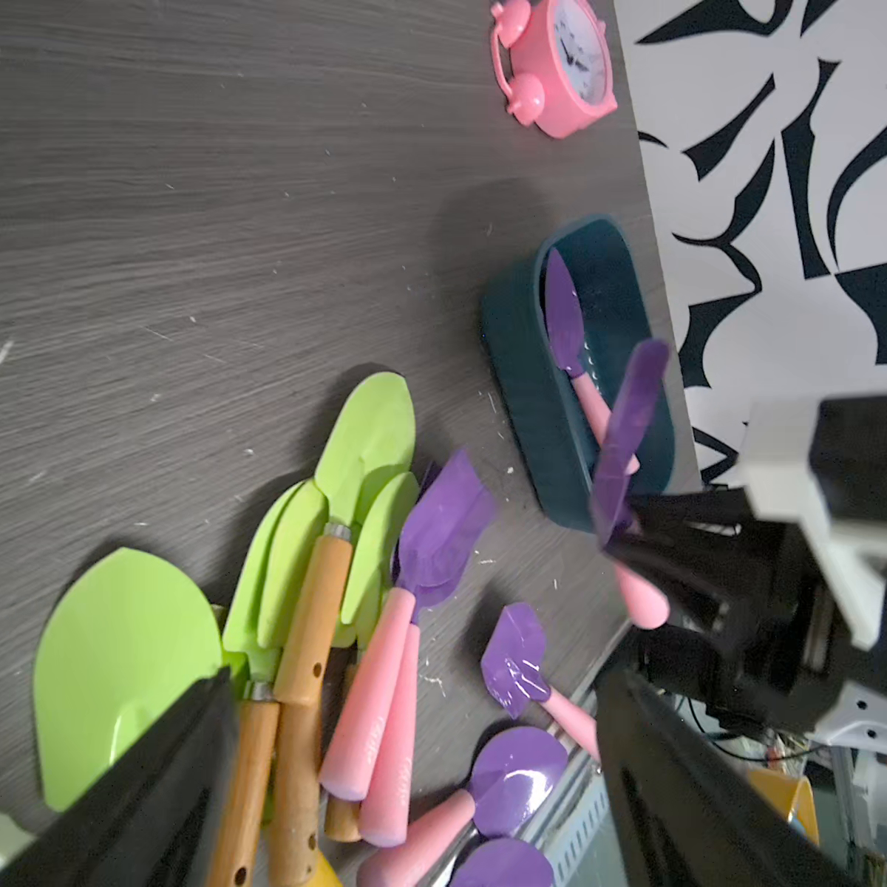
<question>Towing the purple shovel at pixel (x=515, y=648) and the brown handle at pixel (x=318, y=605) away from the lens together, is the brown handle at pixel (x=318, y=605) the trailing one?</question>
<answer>Yes.</answer>
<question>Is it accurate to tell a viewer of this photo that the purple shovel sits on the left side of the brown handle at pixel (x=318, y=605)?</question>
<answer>No.</answer>
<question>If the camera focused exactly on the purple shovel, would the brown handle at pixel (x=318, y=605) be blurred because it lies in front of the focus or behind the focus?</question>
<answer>In front of the focus.</answer>
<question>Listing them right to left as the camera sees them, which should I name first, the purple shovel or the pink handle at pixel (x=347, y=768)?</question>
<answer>The purple shovel.</answer>
